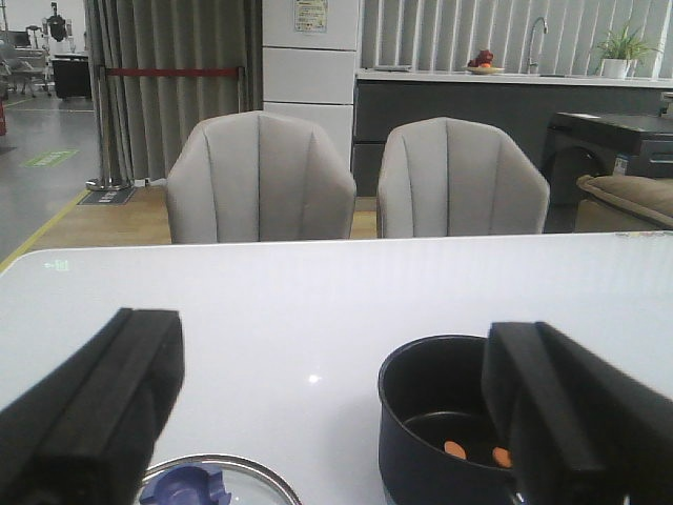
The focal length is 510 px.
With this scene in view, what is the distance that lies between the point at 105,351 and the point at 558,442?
2.84 inches

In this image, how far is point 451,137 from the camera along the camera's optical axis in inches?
59.41

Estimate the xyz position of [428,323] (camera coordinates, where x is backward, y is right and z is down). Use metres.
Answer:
(-0.700, 0.123, 0.128)

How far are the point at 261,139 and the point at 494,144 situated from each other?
665mm

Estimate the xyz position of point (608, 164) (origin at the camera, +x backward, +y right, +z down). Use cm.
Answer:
(-213.2, 111.1, -26.4)

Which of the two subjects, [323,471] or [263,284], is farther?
[263,284]

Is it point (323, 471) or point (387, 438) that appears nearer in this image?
point (387, 438)

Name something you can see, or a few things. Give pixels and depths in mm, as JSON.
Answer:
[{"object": "pot", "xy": [431, 416], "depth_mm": 505}]

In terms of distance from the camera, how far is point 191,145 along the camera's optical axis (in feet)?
4.406

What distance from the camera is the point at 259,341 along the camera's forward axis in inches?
25.16

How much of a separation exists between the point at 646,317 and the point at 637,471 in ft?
2.581

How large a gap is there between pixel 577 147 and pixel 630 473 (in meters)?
2.514

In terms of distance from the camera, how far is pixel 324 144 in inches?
55.56

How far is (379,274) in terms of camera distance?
0.845 meters

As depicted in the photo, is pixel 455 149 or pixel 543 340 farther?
pixel 455 149

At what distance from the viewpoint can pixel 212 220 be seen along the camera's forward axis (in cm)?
138.0

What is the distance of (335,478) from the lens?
17.15 inches

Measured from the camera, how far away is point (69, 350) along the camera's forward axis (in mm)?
605
